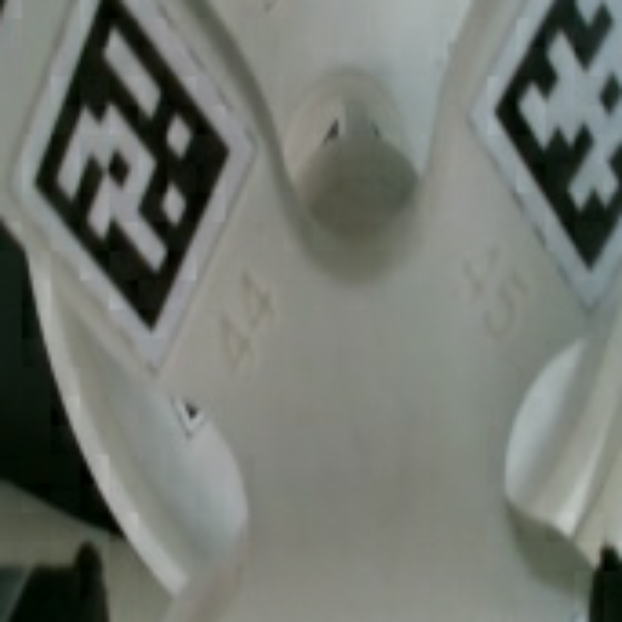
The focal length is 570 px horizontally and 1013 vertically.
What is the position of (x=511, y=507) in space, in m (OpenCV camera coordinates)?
(0.032, 0.018, 0.093)

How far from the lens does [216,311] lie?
8.5cm

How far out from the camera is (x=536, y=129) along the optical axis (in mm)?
78

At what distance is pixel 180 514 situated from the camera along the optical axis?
0.709 feet

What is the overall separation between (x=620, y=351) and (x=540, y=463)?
35mm

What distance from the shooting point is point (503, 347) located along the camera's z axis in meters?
0.08

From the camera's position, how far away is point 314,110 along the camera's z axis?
0.611ft

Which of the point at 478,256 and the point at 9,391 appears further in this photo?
the point at 9,391

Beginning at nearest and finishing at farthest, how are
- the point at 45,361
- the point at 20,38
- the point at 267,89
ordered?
the point at 20,38 < the point at 267,89 < the point at 45,361

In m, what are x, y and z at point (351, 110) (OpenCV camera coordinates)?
(0.013, -0.036, 0.185)

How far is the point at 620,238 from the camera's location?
8.1 cm

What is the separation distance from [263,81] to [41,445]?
11.3 centimetres

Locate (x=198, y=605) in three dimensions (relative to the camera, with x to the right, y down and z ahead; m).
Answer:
(-0.020, 0.029, 0.102)

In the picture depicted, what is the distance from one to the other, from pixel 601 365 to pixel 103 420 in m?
0.17

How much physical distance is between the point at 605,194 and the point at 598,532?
0.14 m

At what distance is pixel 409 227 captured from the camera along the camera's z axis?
0.08m

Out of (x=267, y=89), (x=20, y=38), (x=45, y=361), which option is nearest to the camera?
(x=20, y=38)

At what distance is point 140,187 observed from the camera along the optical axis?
8.2 cm

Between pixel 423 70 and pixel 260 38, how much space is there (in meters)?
0.05

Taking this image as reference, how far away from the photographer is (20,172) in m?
0.08

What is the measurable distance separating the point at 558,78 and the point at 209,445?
0.523ft

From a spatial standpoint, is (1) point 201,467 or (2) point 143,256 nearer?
(2) point 143,256

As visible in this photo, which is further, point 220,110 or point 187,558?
point 187,558
